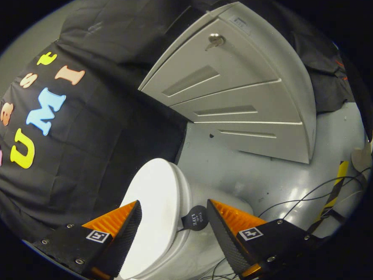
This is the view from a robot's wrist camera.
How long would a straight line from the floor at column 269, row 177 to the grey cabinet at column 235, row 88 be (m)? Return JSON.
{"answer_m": 0.483}
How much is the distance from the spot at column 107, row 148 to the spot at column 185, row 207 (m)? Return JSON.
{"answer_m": 0.892}
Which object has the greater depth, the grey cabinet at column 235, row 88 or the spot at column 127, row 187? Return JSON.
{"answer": "spot at column 127, row 187"}
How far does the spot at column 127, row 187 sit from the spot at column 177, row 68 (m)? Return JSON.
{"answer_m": 1.014}
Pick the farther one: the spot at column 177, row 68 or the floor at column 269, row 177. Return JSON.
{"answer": "floor at column 269, row 177"}
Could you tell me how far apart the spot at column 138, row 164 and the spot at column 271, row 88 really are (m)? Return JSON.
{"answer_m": 1.036}
